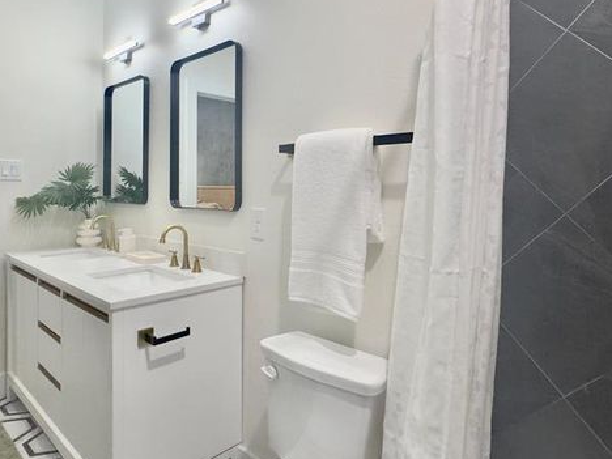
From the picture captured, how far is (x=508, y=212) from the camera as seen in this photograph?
1.12 metres

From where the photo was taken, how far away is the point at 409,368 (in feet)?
3.55

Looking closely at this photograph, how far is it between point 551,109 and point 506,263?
40 centimetres

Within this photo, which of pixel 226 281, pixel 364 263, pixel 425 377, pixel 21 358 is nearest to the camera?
pixel 425 377

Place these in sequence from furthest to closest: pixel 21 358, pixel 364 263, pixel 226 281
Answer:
pixel 21 358 → pixel 226 281 → pixel 364 263

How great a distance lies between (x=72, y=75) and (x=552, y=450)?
9.84ft

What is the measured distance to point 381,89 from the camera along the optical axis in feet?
4.30

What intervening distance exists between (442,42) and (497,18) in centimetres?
18

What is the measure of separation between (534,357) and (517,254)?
0.85 feet

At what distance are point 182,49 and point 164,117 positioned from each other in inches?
15.1

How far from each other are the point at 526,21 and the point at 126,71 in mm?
2290

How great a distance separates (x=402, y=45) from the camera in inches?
49.1

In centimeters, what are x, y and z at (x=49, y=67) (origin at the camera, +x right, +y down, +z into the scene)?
(-159, -101, 252)

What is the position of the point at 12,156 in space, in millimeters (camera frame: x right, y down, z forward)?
(-1717, -440, 2438)

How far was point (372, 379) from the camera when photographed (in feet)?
3.88

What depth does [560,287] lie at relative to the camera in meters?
1.06

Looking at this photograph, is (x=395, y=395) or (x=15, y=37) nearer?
(x=395, y=395)

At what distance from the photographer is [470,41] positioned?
93cm

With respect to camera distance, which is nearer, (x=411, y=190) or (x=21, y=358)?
(x=411, y=190)

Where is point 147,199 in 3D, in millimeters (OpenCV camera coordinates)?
(-907, -185, 2411)

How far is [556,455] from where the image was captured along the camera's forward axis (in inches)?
43.4

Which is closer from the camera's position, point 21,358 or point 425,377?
point 425,377

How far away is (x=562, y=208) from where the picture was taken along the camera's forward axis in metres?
1.03
